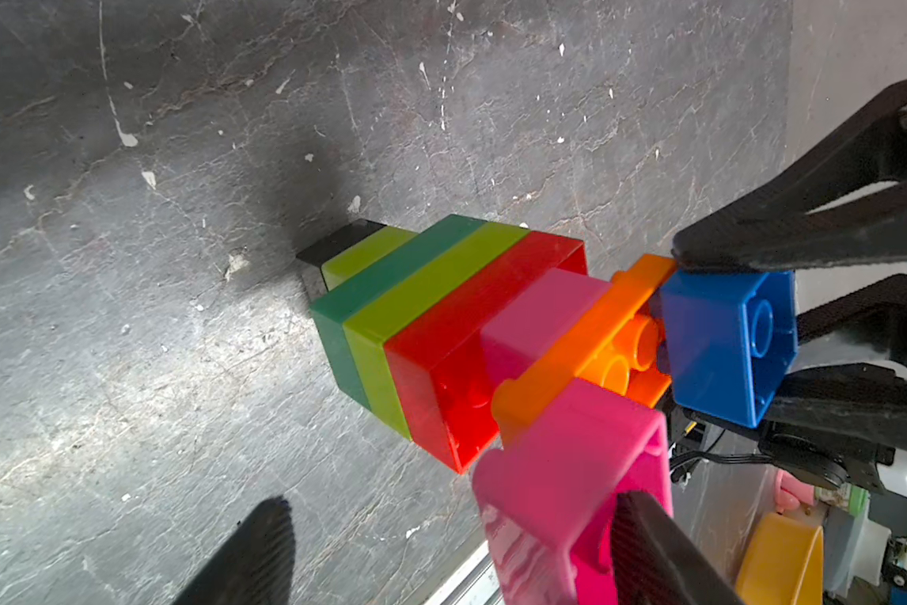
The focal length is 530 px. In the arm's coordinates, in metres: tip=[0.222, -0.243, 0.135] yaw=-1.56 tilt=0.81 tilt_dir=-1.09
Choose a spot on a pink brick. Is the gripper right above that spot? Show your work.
Pink brick: at (557, 485)
Spot straight below the gripper: (452, 533)
Error right in the picture ~ 0.006 m
Error up in the picture ~ 0.015 m
Picture right, in the arm's axes = (cos(yaw), sin(yaw)) = (cos(-1.56), sin(-1.56)) = (0.011, -1.000)
Picture up, in the arm's axes = (-sin(yaw), cos(yaw)) = (1.000, 0.011)
Move = error right * picture right + error up * picture up = 0.006 * (0.011, -1.000) + 0.015 * (1.000, 0.011) = (0.015, -0.006) m
New position = tip + move = (0.222, -0.243) + (0.015, -0.006) = (0.237, -0.249) m
Distance to move = sqrt(0.015**2 + (-0.006)**2) = 0.016 m
Lined up (within 0.02 m)? 0.016 < 0.02, so yes
